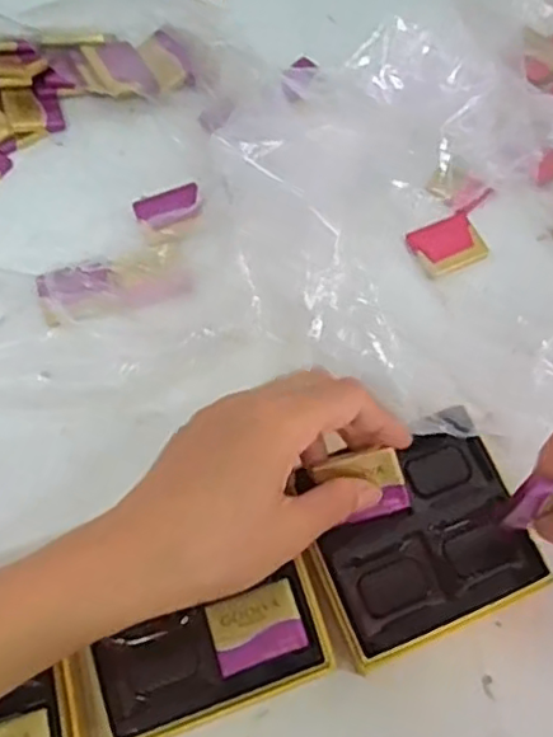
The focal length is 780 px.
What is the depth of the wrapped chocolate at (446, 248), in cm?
45.0
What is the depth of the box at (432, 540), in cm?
37.0
